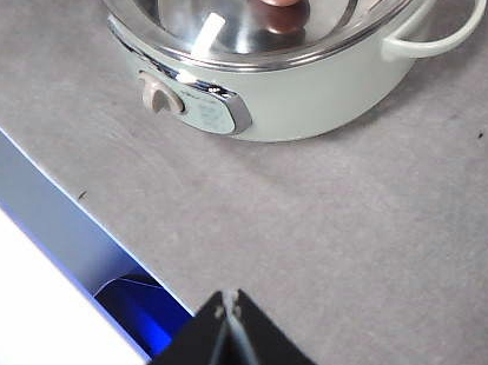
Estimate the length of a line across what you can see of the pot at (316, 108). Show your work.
Real span ≈ 22.6 cm
Edges: (112, 31), (472, 31)
Span in the image = 472 − 112 = 360 px
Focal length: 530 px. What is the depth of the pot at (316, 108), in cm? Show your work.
Depth = focal length × real span ÷ span in the image = 530 × 22.6 ÷ 360 = 33.3 cm
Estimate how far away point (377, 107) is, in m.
0.438
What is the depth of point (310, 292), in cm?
40.9
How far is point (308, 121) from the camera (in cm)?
38.4
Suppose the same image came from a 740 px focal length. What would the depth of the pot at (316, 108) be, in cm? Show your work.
Depth = focal length × real span ÷ span in the image = 740 × 22.6 ÷ 360 = 46.5 cm
